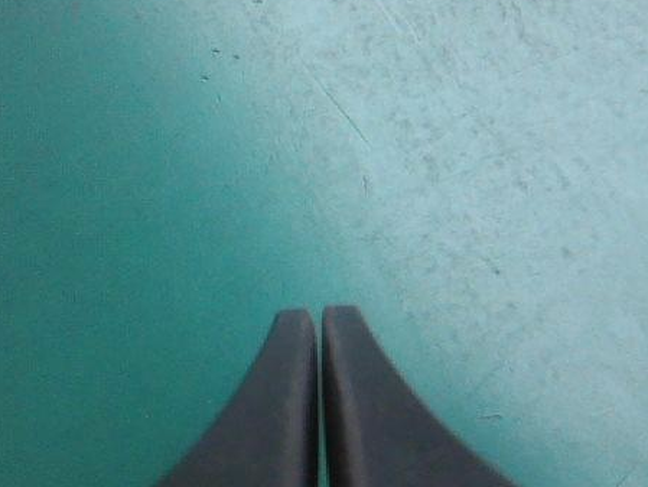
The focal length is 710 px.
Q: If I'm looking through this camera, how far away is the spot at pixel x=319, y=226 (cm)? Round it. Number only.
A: 29
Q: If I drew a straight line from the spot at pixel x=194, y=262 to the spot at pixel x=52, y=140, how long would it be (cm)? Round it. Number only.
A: 9
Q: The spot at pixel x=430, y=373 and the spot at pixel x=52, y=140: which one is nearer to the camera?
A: spot at pixel x=430, y=373
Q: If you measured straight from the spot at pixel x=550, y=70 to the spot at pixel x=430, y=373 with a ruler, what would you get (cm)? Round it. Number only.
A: 13
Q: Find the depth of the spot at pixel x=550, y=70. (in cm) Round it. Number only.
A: 28
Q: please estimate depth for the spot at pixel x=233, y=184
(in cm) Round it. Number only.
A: 30
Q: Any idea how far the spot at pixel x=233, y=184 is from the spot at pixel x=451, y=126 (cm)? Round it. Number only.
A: 9
